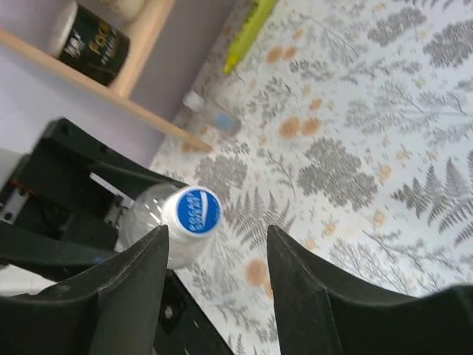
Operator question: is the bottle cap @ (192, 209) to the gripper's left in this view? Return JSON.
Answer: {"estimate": true}
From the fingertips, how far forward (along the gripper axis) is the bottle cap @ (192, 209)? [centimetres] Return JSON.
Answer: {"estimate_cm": 2.4}
